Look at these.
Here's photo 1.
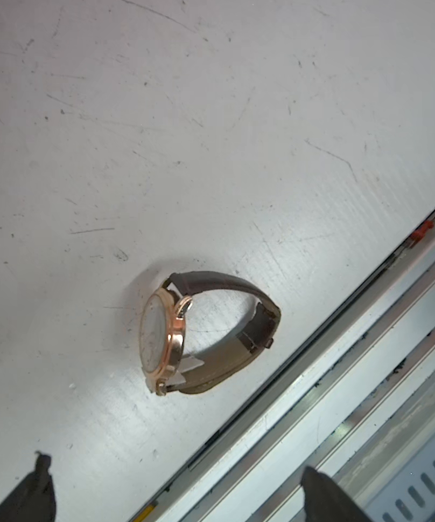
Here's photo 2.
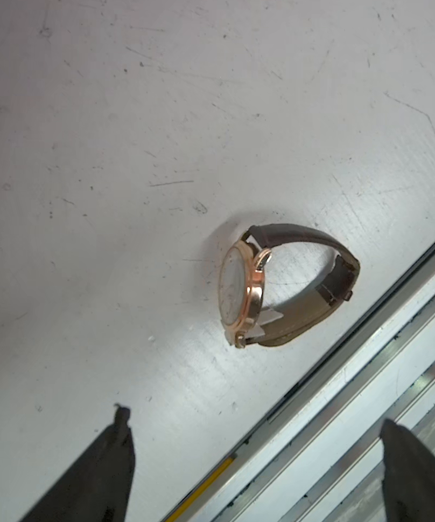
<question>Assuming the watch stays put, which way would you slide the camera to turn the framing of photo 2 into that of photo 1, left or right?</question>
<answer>right</answer>
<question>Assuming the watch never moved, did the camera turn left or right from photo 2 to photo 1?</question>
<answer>right</answer>
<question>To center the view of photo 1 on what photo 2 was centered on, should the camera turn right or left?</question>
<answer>left</answer>
